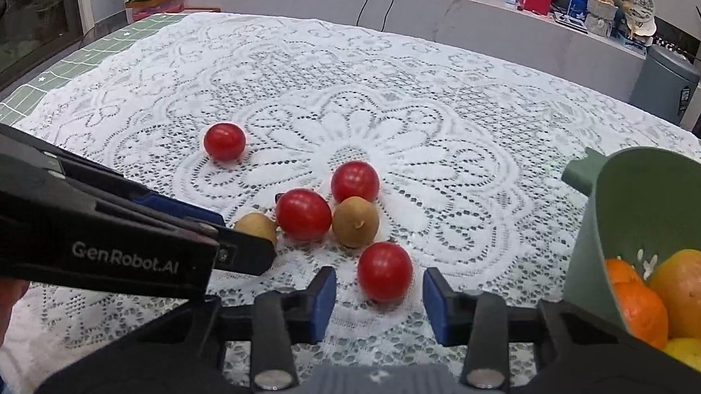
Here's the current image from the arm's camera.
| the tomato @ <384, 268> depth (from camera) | 6.7 inches |
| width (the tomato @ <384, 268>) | 1.1 inches |
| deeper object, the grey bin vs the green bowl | The grey bin |
